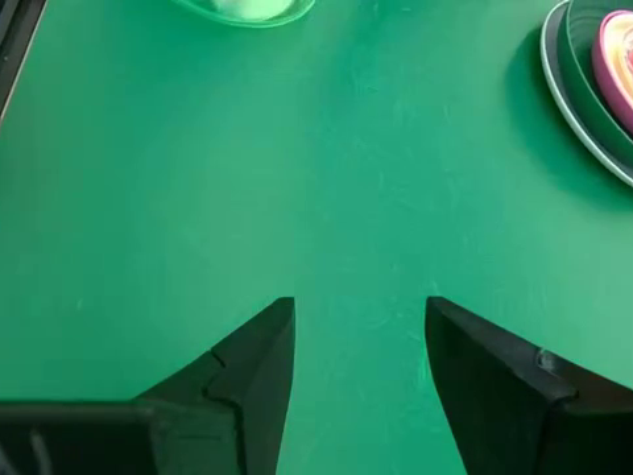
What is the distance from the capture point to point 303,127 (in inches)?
12.48

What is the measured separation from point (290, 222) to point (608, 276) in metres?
0.287

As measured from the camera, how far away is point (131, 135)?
269mm

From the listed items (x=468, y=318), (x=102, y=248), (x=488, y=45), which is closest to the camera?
(x=468, y=318)

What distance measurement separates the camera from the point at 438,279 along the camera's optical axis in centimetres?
30.9

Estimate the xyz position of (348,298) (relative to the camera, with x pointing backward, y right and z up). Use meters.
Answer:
(-0.281, 0.021, -0.040)

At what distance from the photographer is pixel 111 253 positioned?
0.240 metres

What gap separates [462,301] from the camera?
0.309m

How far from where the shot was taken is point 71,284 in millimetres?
228

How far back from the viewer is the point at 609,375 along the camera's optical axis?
1.084 ft

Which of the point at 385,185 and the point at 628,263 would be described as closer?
the point at 385,185

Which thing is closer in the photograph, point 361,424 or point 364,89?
point 361,424

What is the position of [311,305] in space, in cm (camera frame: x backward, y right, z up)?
(-27.1, -0.3, -4.3)

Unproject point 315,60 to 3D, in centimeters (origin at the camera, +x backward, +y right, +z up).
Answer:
(-34.5, -0.1, 14.3)

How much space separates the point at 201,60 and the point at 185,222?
0.127 metres

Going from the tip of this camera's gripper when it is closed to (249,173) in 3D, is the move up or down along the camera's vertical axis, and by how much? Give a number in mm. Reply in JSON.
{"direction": "up", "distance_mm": 61}

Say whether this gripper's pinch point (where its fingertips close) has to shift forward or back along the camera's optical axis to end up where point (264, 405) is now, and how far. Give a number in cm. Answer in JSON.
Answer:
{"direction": "back", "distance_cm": 3.7}

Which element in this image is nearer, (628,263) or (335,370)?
(335,370)

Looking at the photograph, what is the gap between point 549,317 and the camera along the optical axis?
331mm

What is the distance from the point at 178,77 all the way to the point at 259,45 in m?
0.073

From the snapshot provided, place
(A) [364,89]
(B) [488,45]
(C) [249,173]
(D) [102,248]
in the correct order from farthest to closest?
(B) [488,45], (A) [364,89], (C) [249,173], (D) [102,248]

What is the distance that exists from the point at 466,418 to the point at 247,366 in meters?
0.045

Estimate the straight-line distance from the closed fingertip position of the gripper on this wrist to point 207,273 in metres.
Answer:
0.165

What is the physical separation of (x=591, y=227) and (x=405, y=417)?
0.836ft

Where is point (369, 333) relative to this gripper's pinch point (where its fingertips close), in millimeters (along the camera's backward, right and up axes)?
(-169, 23, -44)

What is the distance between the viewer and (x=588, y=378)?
65 millimetres

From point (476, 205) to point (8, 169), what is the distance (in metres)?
0.321
